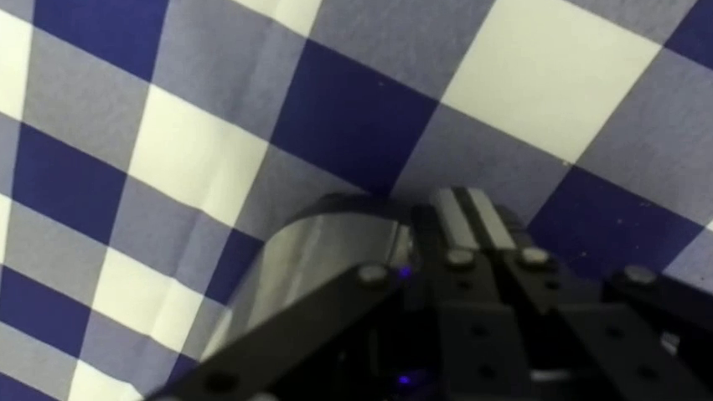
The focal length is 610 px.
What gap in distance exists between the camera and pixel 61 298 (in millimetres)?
279

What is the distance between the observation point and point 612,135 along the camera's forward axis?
0.181 metres

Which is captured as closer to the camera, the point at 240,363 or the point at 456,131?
the point at 240,363

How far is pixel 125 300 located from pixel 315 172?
11.7 cm

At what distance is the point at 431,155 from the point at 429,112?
0.049 feet

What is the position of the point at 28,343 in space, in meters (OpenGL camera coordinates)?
(-0.161, -0.070, -0.303)

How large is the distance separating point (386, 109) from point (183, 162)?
0.261ft

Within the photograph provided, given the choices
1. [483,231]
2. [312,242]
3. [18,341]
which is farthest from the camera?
[18,341]

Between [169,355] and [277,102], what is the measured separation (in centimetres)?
14.6

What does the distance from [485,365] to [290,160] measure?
0.131 m

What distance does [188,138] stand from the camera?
214 millimetres

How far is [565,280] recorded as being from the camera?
126 mm

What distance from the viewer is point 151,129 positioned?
0.216m

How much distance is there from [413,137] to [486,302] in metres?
0.094

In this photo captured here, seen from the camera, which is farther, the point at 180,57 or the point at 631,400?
the point at 180,57

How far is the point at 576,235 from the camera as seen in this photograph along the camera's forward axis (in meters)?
0.202

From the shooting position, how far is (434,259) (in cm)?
13.2

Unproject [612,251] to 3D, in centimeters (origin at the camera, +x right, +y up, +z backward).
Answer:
(8.3, -1.6, -20.2)

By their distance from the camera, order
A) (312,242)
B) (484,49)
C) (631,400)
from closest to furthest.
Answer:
1. (631,400)
2. (484,49)
3. (312,242)

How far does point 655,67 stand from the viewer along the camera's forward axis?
167 mm

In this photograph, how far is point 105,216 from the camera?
244 millimetres

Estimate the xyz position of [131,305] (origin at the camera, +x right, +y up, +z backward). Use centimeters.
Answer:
(-9.9, -4.6, -27.1)
